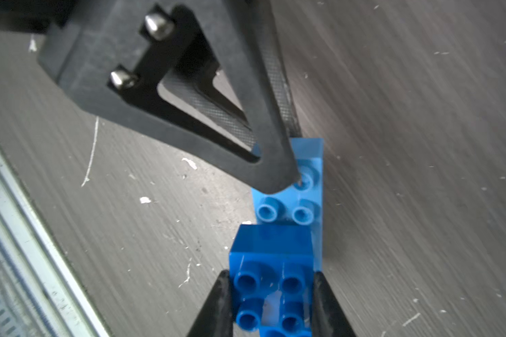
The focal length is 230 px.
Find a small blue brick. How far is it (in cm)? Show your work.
Location: (294, 206)
Edge pixels: (253, 203), (322, 204)
Size in pixels = sqrt((322 - 253)^2 + (204 - 203)^2) = 69 px
True size ≈ 2.9 cm
Distance = focal length * true size / size in pixels = 230 * 2.9 / 69 = 9.7 cm
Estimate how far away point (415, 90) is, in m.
0.174
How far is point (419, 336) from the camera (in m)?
0.185
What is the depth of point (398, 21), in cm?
17.3
